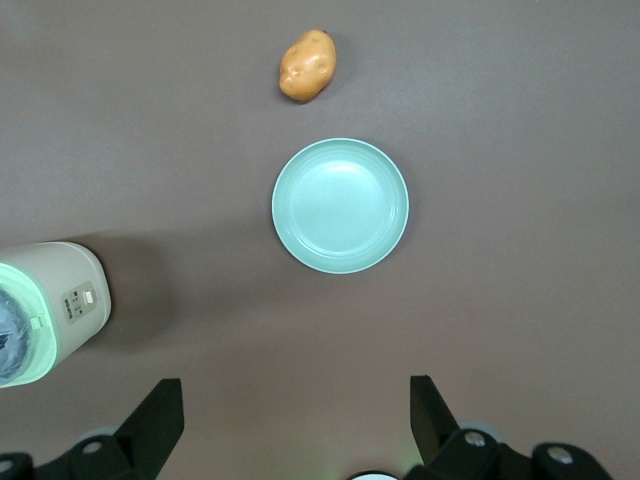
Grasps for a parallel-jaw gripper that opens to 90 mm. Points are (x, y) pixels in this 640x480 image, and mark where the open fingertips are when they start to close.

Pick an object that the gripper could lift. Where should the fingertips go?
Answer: [[287, 44], [330, 93]]

